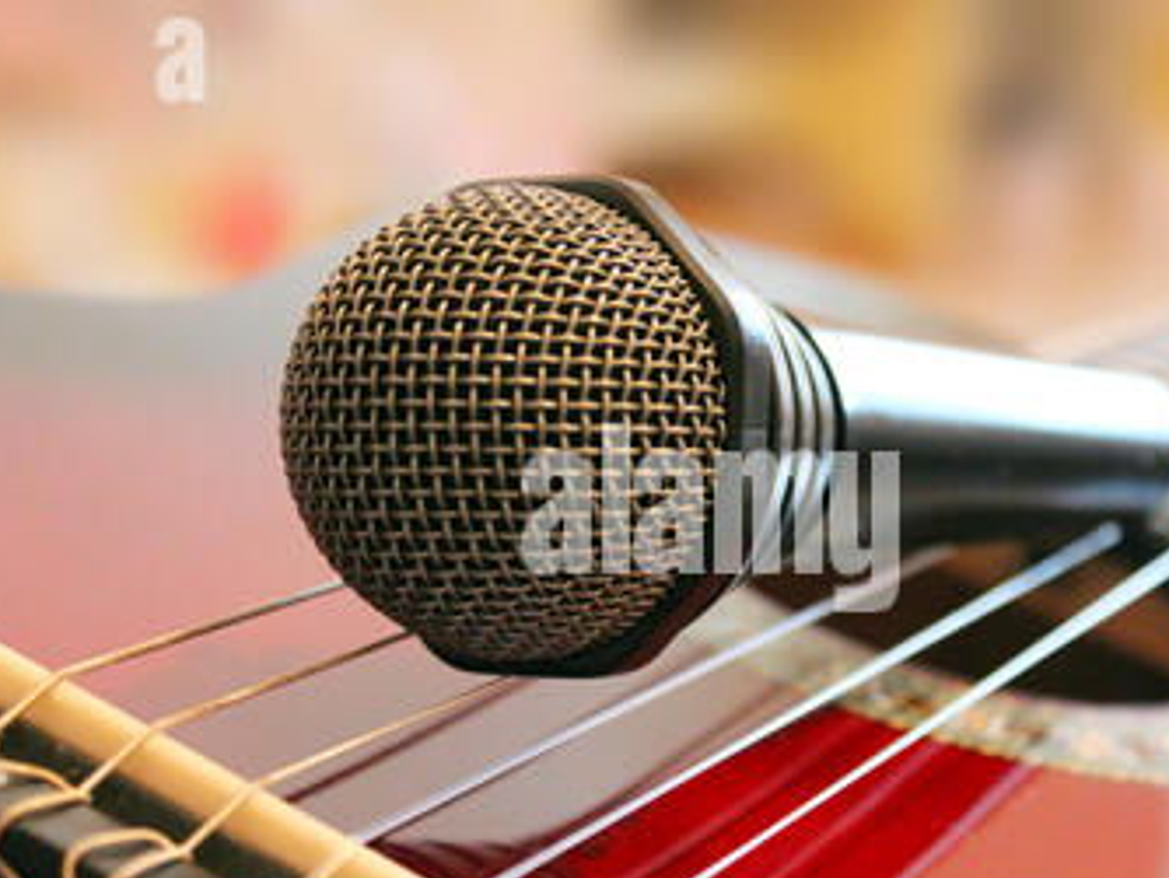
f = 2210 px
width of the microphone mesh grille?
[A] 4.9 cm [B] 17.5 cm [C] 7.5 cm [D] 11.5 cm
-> [A]
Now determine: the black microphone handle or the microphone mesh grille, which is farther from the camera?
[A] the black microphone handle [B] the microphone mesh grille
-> [A]
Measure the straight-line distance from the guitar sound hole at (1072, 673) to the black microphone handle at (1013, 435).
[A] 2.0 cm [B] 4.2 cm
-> [B]
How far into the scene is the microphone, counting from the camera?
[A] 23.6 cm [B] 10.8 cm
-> [A]
